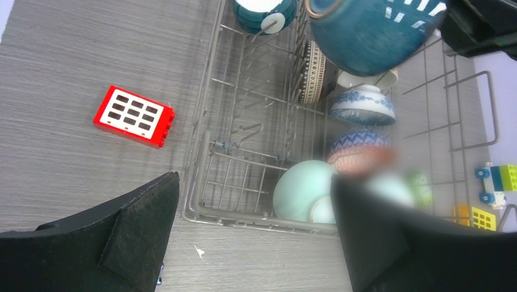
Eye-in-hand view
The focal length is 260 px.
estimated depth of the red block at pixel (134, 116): 39.1 centimeters
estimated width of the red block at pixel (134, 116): 6.4 centimeters
